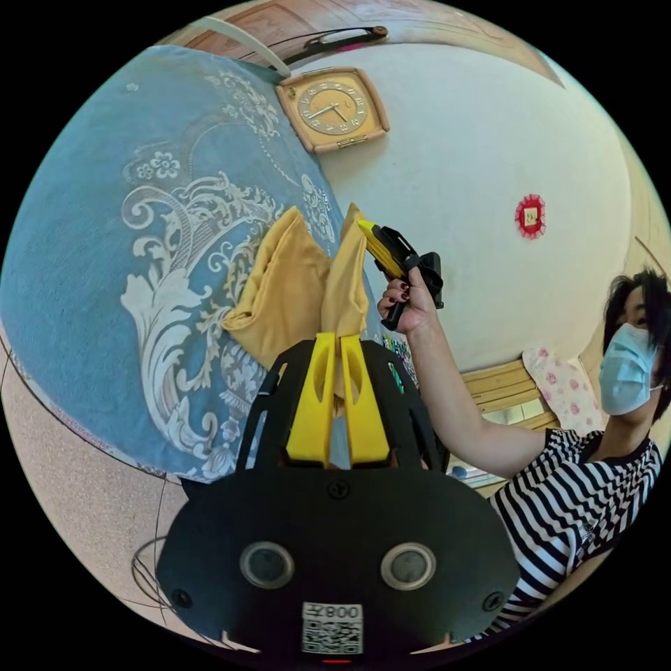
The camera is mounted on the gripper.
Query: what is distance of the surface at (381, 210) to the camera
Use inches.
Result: 32
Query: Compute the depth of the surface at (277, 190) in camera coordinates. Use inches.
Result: 12
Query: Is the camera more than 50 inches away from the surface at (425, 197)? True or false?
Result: False.
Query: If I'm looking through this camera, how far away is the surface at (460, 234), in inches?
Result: 33
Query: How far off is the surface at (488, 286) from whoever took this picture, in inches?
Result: 41
